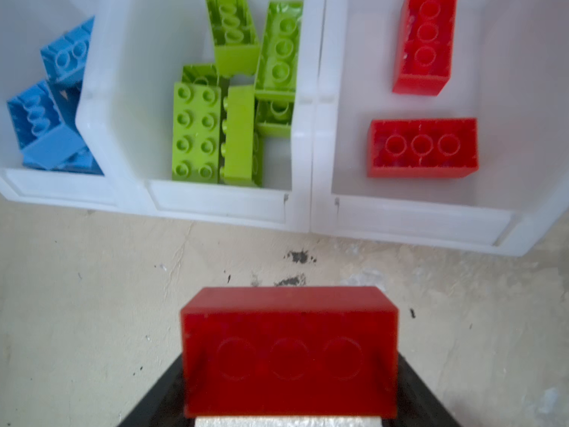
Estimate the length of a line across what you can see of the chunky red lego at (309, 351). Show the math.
True size: about 6.1 cm
Endpoints: (182, 351), (396, 352)
Size in pixels = sqrt((396 - 182)^2 + (352 - 351)^2) = 214 px
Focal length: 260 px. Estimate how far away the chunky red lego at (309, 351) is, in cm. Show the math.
Depth = focal length * true size / size in pixels = 260 * 6.1 / 214 = 7.4 cm
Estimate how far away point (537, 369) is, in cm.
16.0
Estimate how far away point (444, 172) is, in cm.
16.2
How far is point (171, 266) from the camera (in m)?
0.206
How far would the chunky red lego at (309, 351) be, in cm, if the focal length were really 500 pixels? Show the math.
Depth = focal length * true size / size in pixels = 500 * 6.1 / 214 = 14.3 cm
